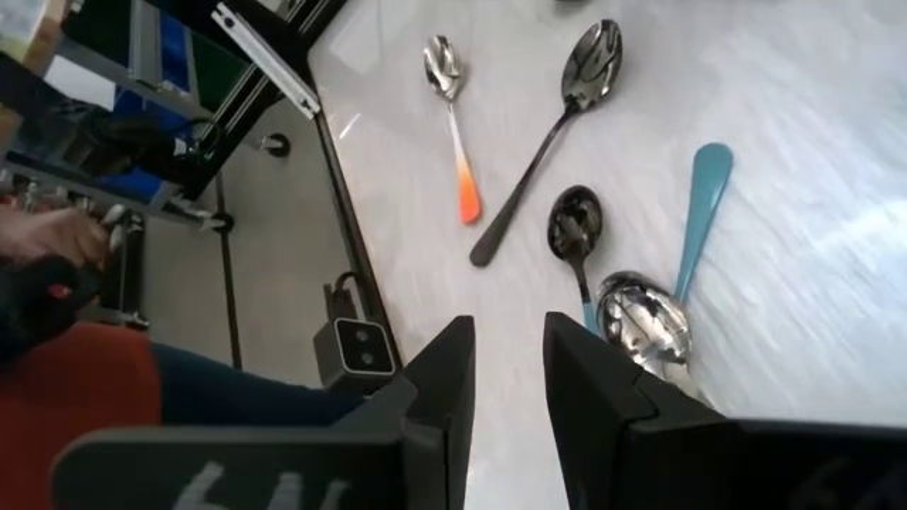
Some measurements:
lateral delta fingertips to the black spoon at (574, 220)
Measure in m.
0.055 metres right, approximately.
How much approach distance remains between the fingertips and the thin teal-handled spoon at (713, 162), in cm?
Approx. 14.6 centimetres.
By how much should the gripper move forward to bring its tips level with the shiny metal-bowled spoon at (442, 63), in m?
0.319 metres more.
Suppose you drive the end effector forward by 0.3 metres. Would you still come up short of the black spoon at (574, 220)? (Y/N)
N
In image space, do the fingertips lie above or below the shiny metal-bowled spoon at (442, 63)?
The fingertips appear below the shiny metal-bowled spoon at (442, 63) in the shot.
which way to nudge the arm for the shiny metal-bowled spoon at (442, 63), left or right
Going by the photo, left.
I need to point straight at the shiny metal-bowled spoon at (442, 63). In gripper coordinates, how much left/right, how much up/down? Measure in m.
Shift 0.027 metres left and 0.074 metres up.
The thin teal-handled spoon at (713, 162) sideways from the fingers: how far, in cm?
Probably 12.0 centimetres right.
